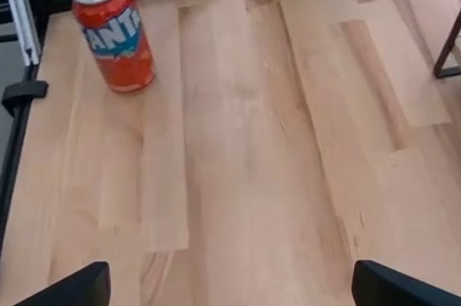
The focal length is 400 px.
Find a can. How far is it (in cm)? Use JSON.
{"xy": [106, 11], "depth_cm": 38.6}
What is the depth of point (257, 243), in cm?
36.4
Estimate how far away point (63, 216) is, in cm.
41.3
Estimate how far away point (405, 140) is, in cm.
39.3
